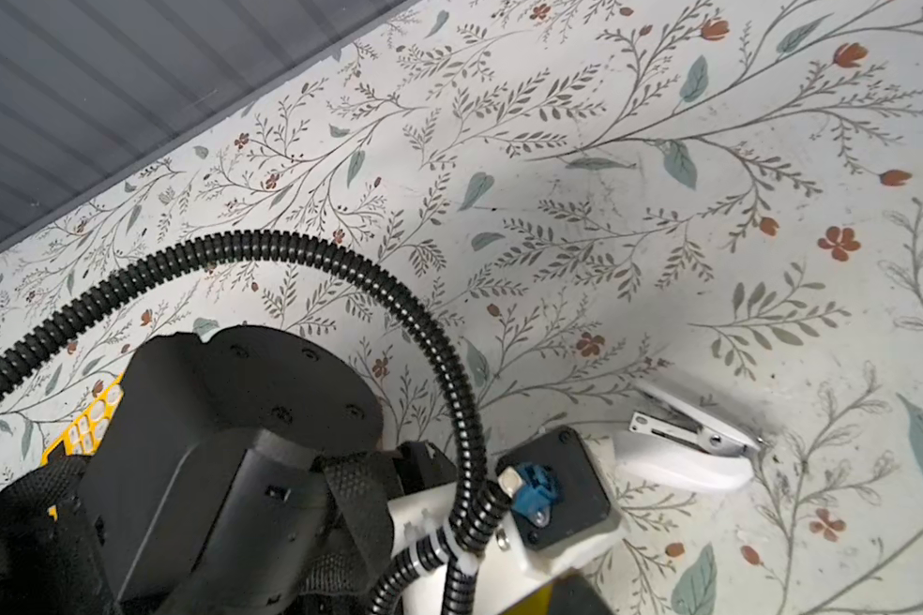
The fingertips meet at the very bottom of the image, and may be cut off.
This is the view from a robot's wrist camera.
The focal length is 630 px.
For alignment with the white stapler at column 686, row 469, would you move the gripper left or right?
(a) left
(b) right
(b)
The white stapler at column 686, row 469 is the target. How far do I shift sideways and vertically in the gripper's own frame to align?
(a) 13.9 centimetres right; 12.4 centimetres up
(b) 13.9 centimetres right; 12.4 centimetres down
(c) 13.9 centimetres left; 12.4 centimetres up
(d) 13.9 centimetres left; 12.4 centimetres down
(b)
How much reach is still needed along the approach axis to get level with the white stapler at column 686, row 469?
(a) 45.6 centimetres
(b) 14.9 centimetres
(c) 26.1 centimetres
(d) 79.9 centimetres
(b)
